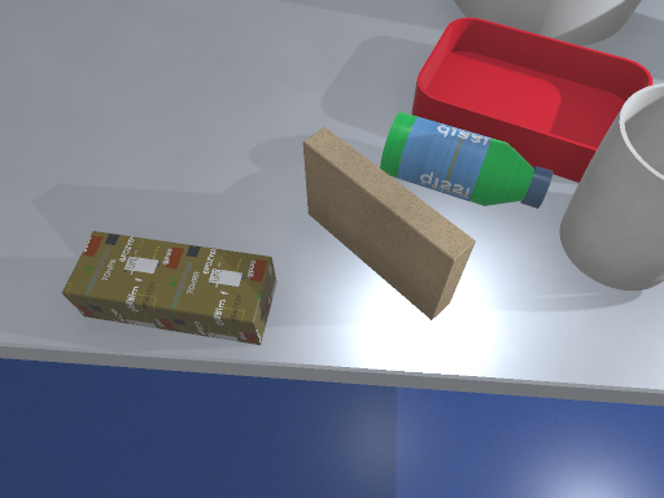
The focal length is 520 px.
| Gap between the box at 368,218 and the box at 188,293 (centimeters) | 5.8 |
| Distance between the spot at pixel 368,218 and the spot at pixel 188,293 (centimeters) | 12.7 |
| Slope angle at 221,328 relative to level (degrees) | 90 |
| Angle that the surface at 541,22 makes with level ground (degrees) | 83 |
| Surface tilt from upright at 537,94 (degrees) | 90 |
